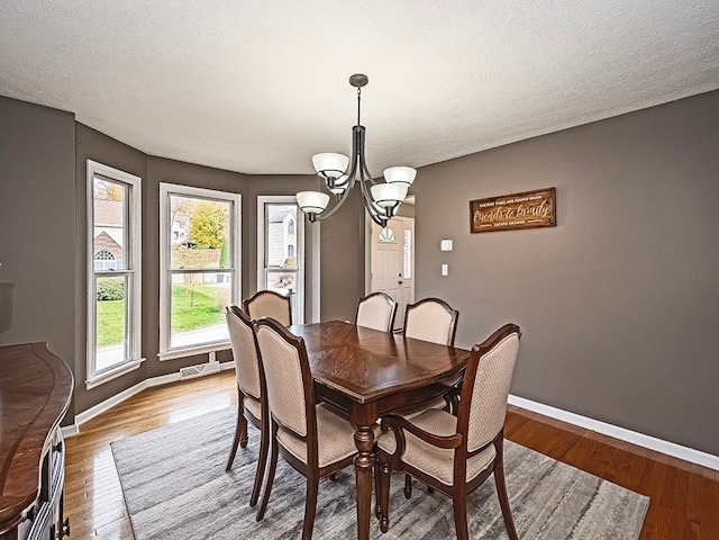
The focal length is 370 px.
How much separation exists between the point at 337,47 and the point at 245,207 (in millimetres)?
2905

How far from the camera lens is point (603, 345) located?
9.57ft

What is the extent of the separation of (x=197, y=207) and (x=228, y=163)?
61cm

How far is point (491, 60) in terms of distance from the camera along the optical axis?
205 centimetres

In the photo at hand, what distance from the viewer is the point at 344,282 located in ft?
15.8

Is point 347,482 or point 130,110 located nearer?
point 347,482

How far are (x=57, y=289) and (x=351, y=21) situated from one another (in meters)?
2.75

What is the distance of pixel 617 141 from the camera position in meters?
2.84

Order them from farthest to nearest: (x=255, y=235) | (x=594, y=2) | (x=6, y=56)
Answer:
1. (x=255, y=235)
2. (x=6, y=56)
3. (x=594, y=2)

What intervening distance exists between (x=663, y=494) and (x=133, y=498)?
2.97 m

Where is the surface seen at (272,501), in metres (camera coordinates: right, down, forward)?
(-0.48, 1.26, 2.04)

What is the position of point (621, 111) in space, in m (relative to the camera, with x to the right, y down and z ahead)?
(1.95, -1.17, 2.76)

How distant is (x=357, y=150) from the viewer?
232 centimetres

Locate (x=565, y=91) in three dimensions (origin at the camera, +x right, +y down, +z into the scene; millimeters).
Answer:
(1353, -1168, 2439)

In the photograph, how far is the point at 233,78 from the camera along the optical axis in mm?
2242

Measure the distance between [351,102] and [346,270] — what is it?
251 centimetres

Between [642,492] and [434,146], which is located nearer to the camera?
[642,492]

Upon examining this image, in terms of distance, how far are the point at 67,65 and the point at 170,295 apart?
7.92 feet

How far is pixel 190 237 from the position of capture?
13.6ft

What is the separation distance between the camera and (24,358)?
5.02ft

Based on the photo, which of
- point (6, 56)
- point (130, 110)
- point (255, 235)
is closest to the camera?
point (6, 56)

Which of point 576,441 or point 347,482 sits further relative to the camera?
point 576,441

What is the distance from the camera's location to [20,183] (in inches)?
102
